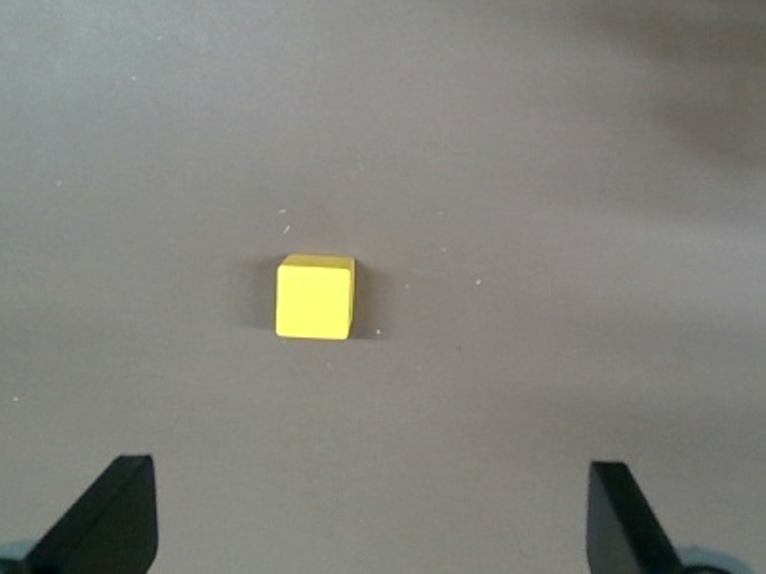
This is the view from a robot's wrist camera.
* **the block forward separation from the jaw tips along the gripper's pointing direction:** 12.8 in
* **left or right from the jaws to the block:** left
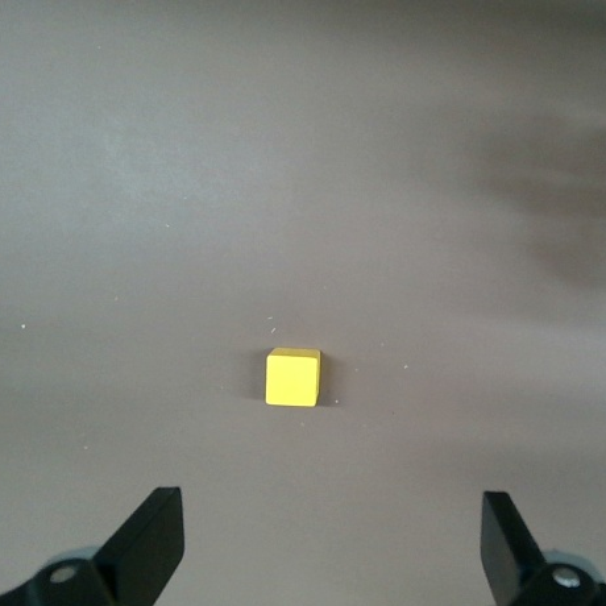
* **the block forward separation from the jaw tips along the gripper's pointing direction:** 12.7 in
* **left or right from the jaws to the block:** left
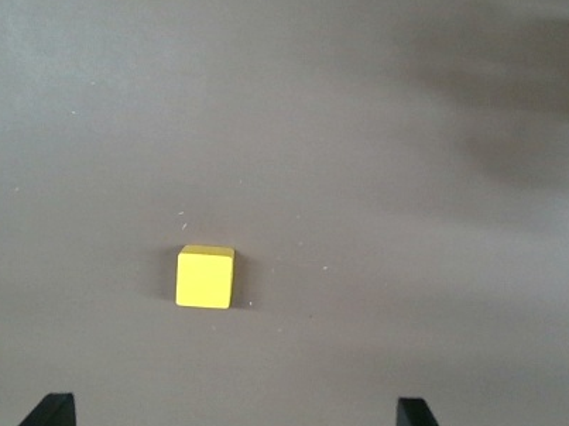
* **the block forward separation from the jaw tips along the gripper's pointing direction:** 12.8 in
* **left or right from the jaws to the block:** left
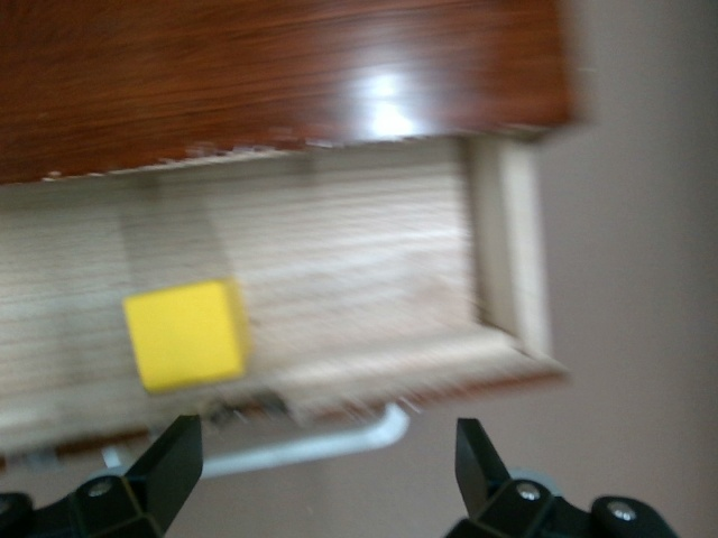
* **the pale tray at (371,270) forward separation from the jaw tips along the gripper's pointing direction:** 4.8 in
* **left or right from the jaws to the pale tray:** right
